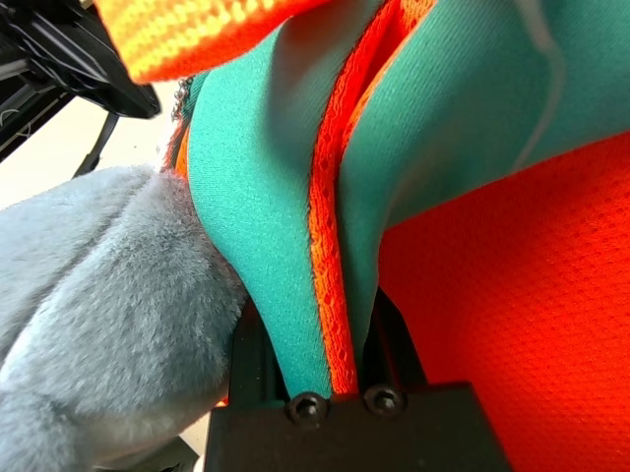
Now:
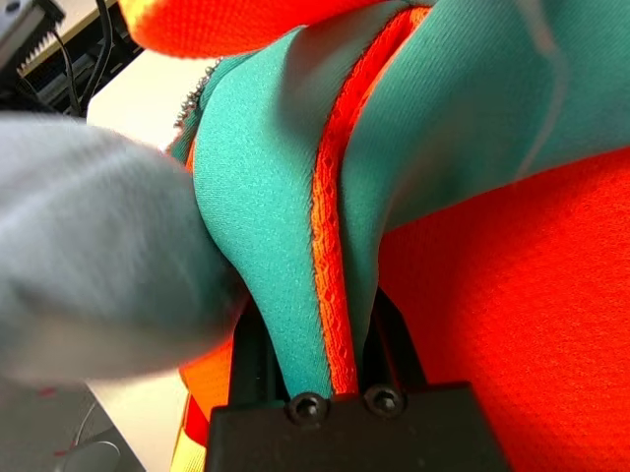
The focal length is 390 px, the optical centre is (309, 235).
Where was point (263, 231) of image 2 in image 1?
moved
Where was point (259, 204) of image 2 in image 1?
moved
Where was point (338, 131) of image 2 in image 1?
moved
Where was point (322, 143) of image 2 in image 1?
moved
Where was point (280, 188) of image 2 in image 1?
moved
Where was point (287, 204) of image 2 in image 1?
moved
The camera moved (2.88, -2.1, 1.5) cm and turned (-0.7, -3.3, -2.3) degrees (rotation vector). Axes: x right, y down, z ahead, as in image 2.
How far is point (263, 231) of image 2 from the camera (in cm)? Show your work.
Match in image 1: it moved, so can't triangulate
Depth ≈ 7.4 cm
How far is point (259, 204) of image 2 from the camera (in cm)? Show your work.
Match in image 1: it moved, so can't triangulate
Depth ≈ 7.3 cm
